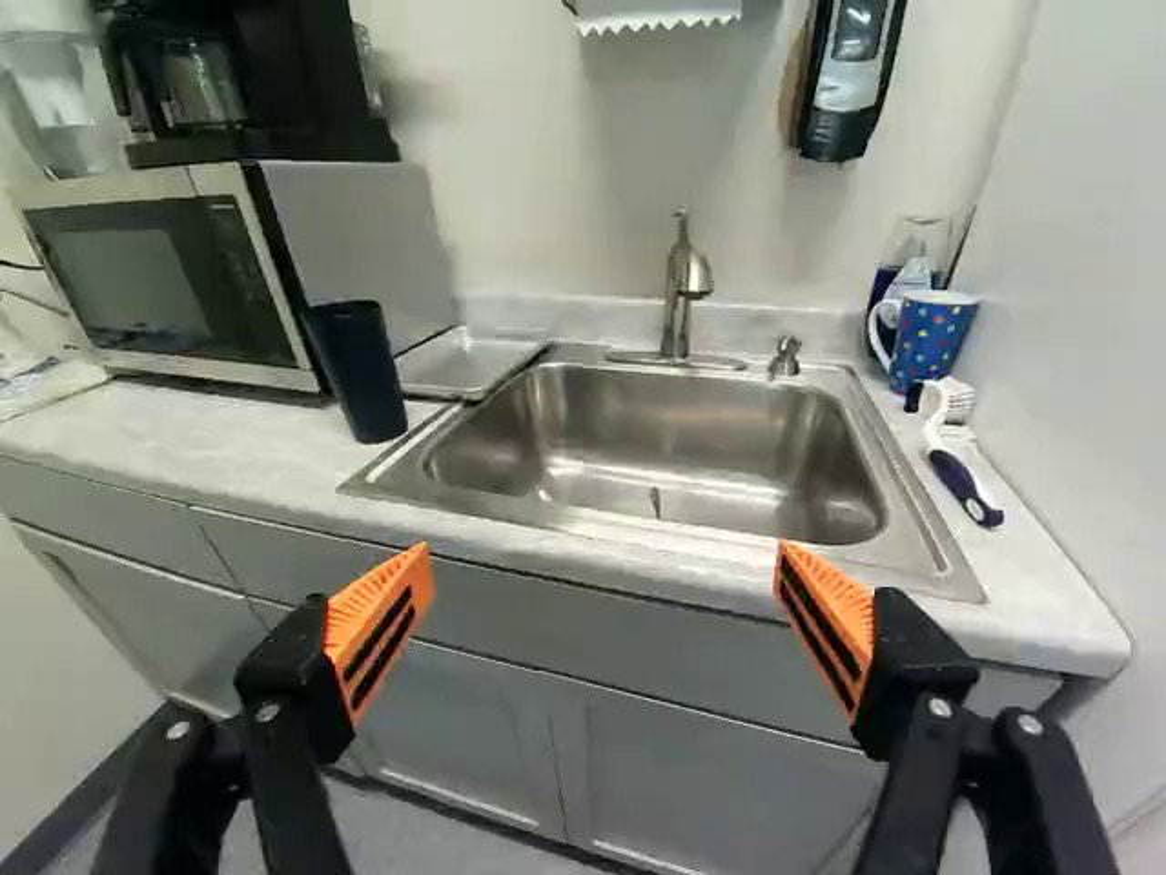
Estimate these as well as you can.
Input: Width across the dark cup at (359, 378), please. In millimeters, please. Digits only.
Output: 77
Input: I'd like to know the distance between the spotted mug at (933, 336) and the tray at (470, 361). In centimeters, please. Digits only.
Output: 73
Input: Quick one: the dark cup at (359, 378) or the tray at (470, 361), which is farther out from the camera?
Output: tray
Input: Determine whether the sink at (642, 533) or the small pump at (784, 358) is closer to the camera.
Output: sink
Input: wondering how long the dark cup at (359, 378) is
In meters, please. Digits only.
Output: 0.18
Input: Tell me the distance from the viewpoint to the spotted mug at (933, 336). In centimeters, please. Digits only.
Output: 60
